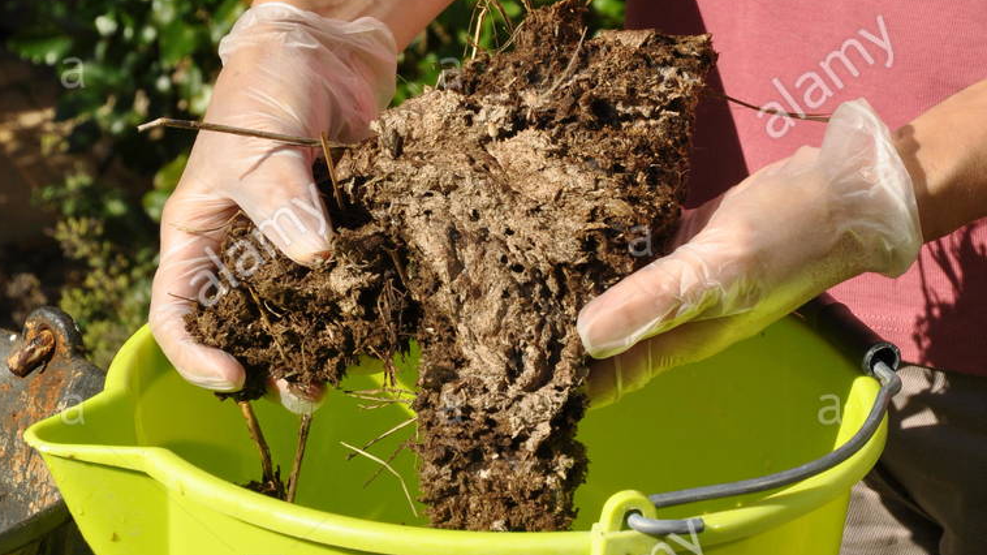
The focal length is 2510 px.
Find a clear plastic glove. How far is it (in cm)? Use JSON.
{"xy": [266, 171], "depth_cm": 104.6}
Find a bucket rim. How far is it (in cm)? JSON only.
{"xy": [430, 538], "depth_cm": 88.2}
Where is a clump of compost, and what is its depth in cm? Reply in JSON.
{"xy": [485, 256], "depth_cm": 97.9}
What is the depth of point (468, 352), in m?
0.979
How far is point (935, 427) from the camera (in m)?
1.201
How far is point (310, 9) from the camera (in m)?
1.155
